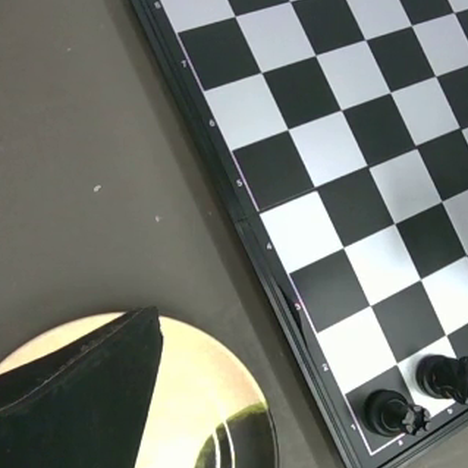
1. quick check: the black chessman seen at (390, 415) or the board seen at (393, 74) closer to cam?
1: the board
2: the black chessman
2
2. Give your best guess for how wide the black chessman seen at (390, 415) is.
2.2 cm
